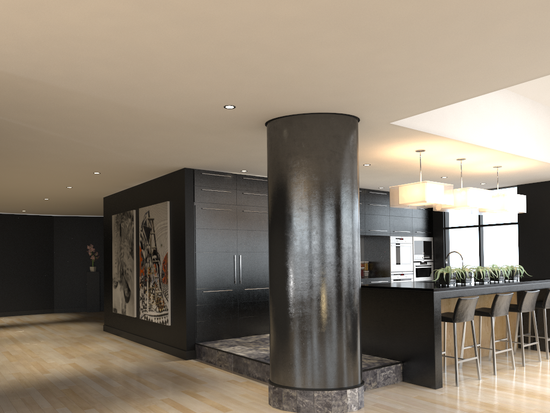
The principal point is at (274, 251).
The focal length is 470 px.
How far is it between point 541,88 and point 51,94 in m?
5.93

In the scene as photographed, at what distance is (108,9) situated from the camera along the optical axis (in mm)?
2524

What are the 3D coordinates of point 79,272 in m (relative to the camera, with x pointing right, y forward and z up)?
(-5.59, 13.53, -0.58)

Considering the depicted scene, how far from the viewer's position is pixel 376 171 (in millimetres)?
7304

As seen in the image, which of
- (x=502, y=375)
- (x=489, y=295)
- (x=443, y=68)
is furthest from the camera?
(x=489, y=295)

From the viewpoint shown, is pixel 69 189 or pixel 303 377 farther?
pixel 69 189

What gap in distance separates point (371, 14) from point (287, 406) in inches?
129

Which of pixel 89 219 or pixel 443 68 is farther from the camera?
pixel 89 219

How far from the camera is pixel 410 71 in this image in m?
3.40

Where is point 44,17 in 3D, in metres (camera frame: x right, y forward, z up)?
(-1.26, 2.59, 1.28)

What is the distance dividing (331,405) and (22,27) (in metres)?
3.66

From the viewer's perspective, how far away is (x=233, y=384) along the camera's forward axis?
17.5 feet

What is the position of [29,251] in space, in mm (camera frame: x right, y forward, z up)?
(-6708, 12943, 16)

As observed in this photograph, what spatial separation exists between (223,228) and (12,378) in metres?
3.35

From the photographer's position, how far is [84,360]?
267 inches

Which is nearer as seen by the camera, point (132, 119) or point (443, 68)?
point (443, 68)

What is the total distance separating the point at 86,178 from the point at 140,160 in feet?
5.88

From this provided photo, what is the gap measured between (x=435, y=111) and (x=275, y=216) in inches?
87.5

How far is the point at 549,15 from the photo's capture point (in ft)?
8.67

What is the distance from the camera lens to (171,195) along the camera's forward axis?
7.13 m

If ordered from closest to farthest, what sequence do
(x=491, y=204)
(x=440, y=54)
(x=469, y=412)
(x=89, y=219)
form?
(x=440, y=54) < (x=469, y=412) < (x=491, y=204) < (x=89, y=219)

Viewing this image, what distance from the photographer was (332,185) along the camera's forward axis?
4.34 meters

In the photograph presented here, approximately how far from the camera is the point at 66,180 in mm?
7700
